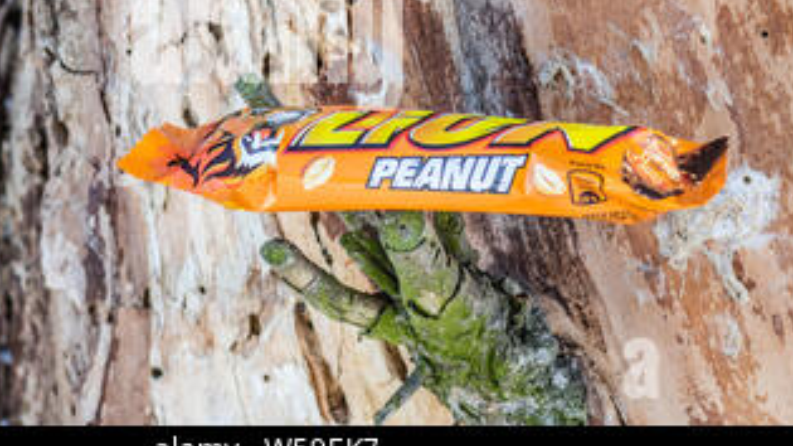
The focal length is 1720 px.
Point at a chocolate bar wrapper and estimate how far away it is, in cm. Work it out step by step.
Pixel: (431, 162)
Opposite edges: (124, 157), (723, 172)
Size in pixels = √((723 - 124)² + (172 - 157)²) = 599 px
Real size ≈ 16.0 cm
Distance = focal length × real size / size in pixels = 1720 × 16.0 / 599 = 45.9 cm
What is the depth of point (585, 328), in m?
0.505
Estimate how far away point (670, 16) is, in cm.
48.1
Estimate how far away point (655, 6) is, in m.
0.483
